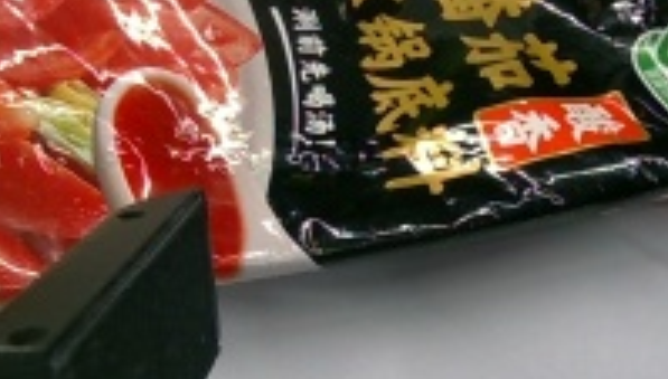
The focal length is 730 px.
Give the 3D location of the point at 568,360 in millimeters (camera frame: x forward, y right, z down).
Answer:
(139, 46, 34)

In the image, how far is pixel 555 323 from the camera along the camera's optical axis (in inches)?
5.69

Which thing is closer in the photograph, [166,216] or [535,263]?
[166,216]

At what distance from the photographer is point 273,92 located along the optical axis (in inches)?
6.06

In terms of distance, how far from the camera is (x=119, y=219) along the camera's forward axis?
0.294 ft

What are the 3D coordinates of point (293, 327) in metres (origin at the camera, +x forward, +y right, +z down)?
(0.150, -0.007, 0.028)

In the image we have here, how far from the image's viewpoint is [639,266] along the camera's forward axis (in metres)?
0.150

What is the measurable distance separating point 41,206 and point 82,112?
20mm

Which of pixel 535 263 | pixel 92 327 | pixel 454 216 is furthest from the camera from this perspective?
pixel 535 263

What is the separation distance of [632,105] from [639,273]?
3.6cm

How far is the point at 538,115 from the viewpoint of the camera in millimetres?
141

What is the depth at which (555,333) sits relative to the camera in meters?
0.143

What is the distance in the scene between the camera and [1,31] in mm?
154

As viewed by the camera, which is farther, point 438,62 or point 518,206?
point 438,62

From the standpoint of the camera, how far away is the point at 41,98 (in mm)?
147

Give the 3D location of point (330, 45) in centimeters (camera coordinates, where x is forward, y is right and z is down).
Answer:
(16.4, 0.0, -3.2)

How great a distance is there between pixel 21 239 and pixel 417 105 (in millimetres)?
77

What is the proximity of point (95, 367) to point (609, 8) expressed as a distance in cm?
13.6

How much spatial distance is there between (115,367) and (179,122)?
8.0 centimetres

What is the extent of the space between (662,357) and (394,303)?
0.055m

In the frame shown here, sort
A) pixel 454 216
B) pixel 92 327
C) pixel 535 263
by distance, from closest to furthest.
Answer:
pixel 92 327, pixel 454 216, pixel 535 263

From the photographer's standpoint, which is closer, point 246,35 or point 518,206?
point 518,206

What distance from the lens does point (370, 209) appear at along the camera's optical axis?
134 millimetres
